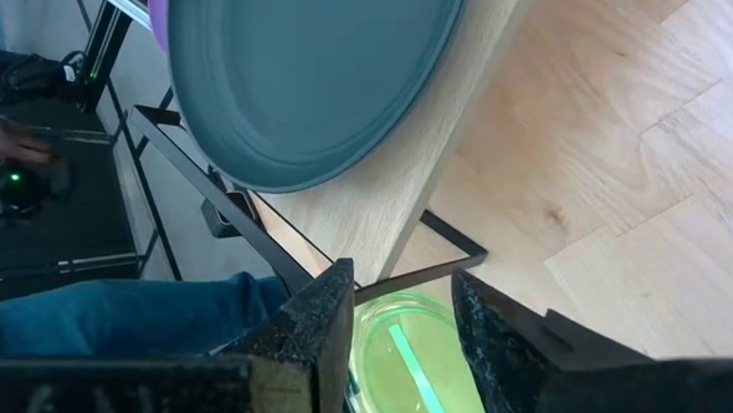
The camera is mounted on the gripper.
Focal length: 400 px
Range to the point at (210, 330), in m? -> roughly 0.830 meters
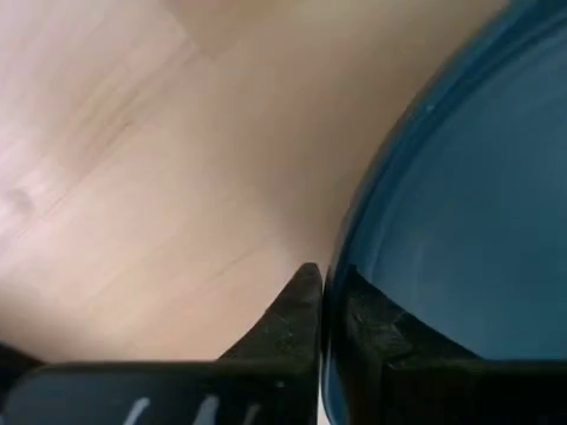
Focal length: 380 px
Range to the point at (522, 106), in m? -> roughly 0.102 meters
